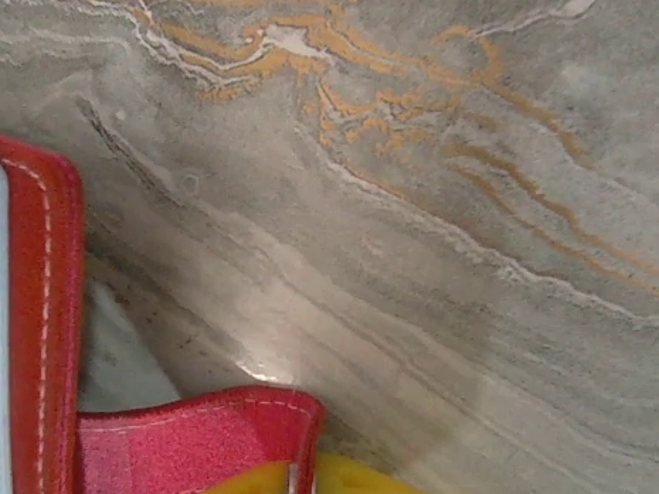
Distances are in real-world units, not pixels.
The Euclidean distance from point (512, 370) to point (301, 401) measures 0.033 meters.
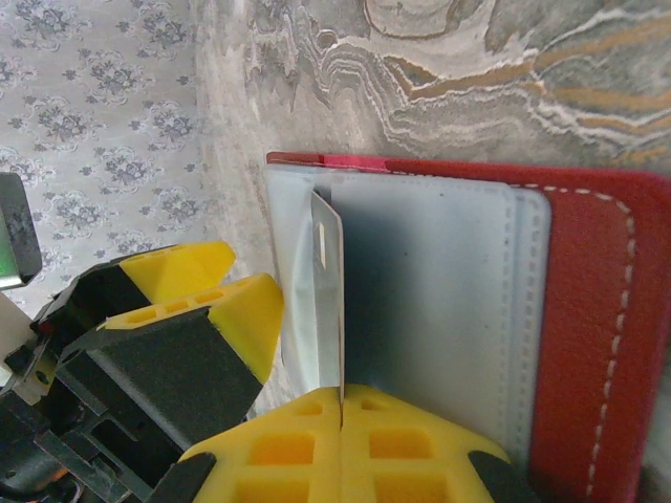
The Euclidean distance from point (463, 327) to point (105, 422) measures 0.126 meters.
